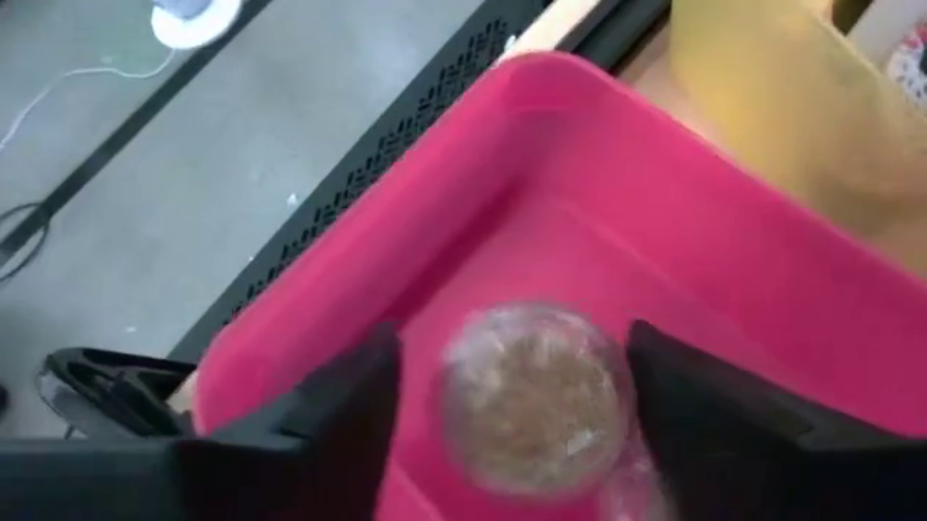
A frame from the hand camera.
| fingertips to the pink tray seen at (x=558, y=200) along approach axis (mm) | 73 |
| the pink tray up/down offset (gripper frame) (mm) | up 19 |
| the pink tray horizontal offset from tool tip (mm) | right 23 |
